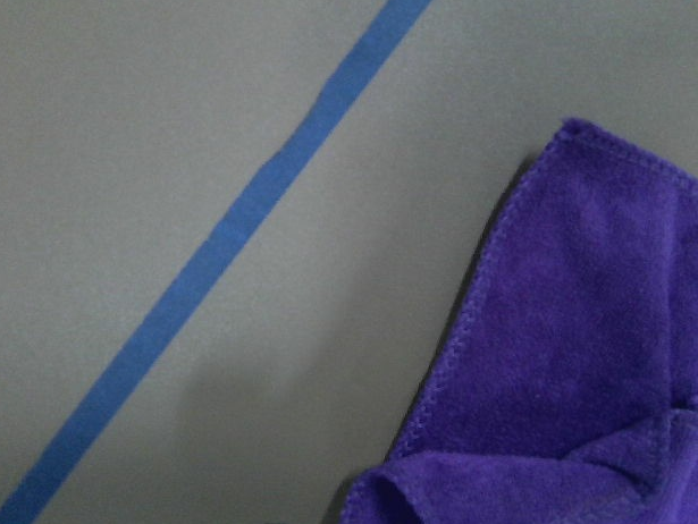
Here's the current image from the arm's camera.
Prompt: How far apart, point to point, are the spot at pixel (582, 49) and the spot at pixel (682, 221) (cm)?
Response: 6.4 cm

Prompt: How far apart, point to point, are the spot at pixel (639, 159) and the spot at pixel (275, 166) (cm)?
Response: 11.3 cm

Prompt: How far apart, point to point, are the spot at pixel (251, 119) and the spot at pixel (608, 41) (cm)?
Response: 11.4 cm

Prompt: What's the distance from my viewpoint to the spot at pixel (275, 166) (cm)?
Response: 15.4 cm

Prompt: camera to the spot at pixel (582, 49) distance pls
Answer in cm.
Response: 16.3 cm

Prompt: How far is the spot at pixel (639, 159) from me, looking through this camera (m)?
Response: 0.163 m

